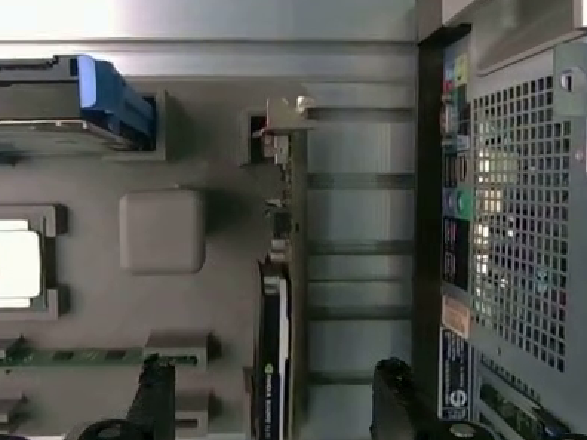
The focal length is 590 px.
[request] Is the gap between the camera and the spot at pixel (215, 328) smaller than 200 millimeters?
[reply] No
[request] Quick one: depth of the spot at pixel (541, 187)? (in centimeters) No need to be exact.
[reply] 23 centimeters
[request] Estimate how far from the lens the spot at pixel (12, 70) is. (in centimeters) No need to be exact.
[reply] 18 centimeters
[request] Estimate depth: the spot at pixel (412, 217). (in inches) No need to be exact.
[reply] 14 inches
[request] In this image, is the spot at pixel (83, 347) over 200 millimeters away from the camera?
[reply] Yes
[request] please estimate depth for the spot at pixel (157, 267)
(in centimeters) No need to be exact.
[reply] 20 centimeters
